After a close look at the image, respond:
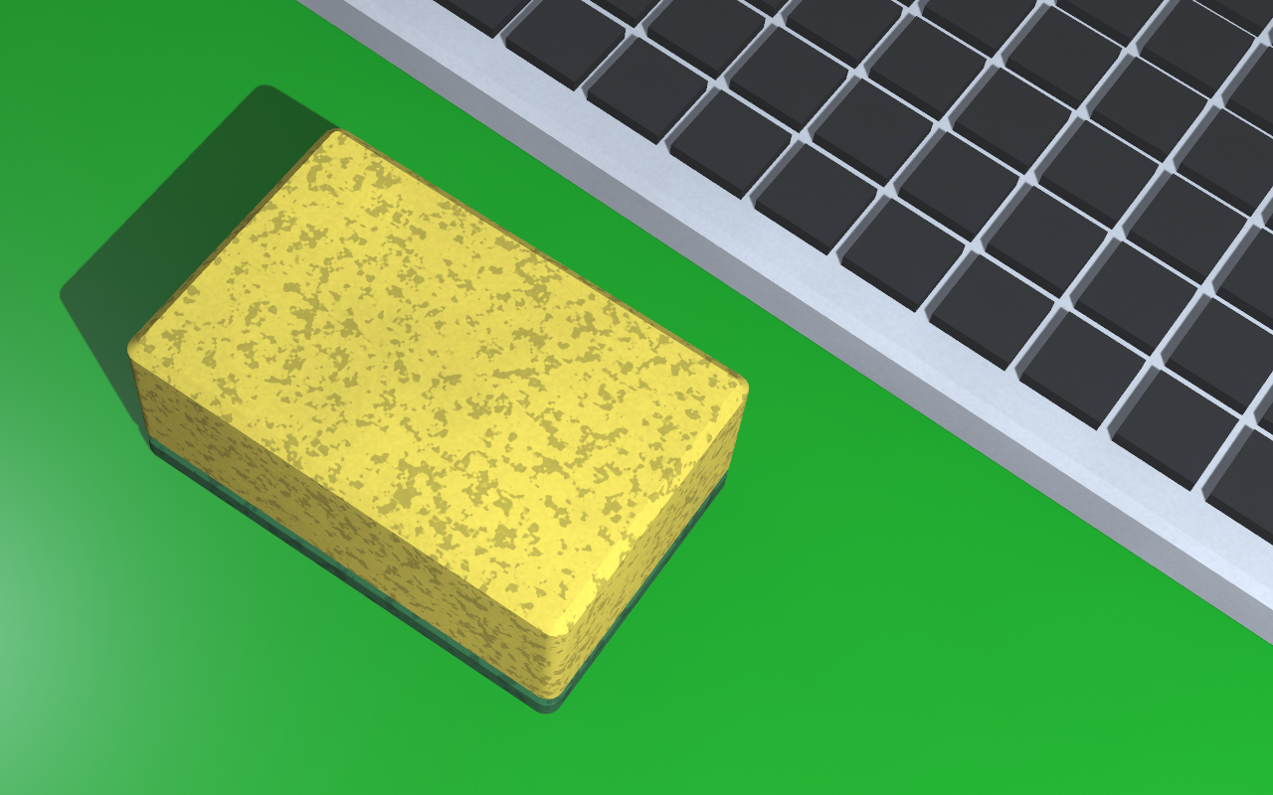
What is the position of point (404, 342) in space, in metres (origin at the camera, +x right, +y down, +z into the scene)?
(-0.037, -0.009, 0.362)

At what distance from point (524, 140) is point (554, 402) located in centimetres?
7.9

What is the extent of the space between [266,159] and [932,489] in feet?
0.453

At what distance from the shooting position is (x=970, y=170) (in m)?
0.411

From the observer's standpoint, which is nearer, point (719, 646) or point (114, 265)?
point (719, 646)

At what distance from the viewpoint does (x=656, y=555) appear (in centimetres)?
37.3

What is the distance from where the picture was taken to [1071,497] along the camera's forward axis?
1.289ft

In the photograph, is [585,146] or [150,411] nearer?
[150,411]

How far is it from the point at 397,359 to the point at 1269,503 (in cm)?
15.0

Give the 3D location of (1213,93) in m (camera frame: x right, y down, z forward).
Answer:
(0.110, -0.058, 0.426)

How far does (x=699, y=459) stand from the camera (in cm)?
35.9

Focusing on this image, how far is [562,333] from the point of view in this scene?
14.37 inches

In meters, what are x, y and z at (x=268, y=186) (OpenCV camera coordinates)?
(-0.069, -0.039, 0.418)

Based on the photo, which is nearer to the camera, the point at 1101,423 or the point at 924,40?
the point at 1101,423

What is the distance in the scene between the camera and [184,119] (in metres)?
0.423

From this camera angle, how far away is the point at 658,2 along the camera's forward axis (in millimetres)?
428

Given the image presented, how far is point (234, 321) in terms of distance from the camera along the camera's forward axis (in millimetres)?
361

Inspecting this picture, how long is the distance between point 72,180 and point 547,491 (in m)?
0.123

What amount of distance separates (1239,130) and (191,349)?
0.653 feet

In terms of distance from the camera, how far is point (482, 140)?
426 mm

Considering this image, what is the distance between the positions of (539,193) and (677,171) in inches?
1.13
